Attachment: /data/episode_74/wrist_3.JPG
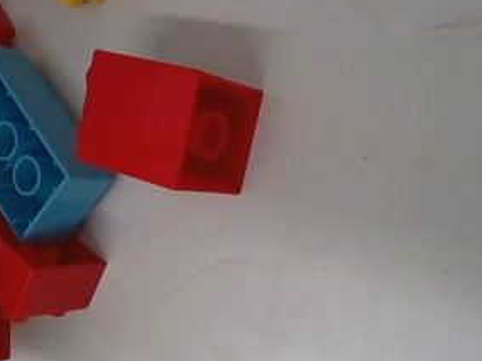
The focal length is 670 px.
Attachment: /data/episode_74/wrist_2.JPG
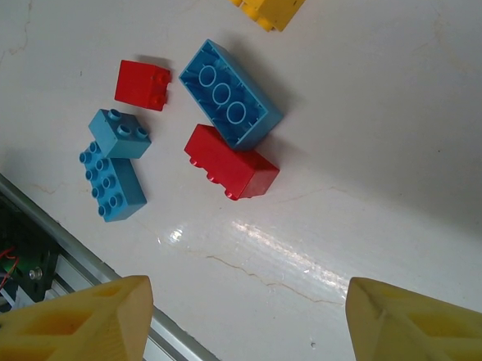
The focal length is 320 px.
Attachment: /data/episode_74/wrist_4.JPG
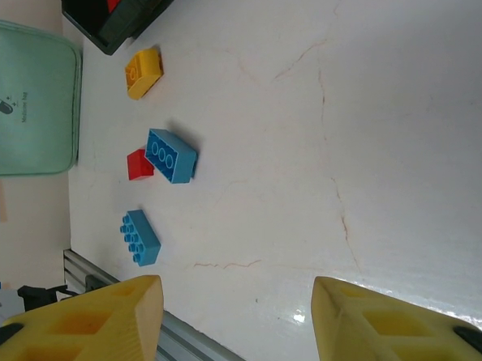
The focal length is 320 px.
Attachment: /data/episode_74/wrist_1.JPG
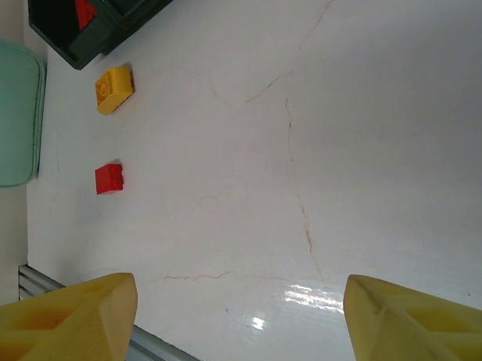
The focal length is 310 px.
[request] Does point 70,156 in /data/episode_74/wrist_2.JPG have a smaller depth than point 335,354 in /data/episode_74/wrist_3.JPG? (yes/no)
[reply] No.
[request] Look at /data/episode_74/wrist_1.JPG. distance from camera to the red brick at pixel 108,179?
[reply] 352 millimeters.
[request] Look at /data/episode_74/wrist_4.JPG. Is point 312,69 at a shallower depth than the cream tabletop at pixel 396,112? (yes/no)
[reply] No.
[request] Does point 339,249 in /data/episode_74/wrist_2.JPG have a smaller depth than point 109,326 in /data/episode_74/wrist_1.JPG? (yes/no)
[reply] No.
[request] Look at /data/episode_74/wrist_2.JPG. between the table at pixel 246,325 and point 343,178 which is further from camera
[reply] The table at pixel 246,325.
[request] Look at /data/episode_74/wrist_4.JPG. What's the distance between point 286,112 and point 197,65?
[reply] 121 millimeters.
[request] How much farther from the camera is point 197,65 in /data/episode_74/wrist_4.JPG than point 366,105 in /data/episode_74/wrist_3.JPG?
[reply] 110 millimeters.
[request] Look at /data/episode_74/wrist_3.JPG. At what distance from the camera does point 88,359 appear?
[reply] 234 millimeters.
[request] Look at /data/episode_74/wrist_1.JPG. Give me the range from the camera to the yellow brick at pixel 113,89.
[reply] 333 millimeters.
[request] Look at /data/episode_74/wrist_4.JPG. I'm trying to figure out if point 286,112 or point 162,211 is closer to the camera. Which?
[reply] Point 286,112.
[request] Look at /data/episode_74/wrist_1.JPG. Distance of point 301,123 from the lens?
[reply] 199 millimeters.
